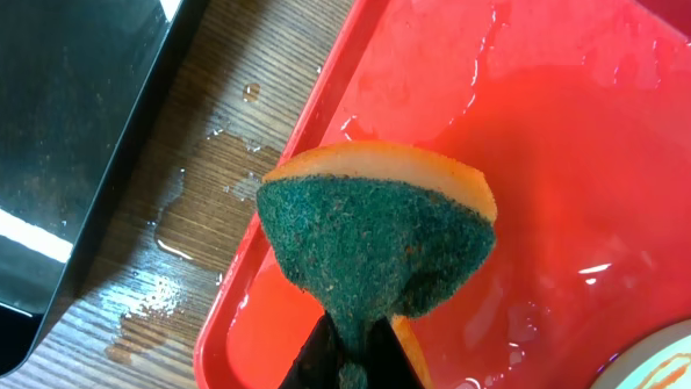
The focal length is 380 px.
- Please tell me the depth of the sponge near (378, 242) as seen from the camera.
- About 7.5 cm.
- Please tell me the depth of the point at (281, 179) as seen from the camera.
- About 8.5 cm.
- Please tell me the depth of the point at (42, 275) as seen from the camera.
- About 18.8 cm.
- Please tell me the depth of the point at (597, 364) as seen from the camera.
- About 22.2 cm.
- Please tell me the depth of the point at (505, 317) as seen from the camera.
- About 21.2 cm.
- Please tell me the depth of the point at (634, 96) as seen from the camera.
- About 18.9 cm.
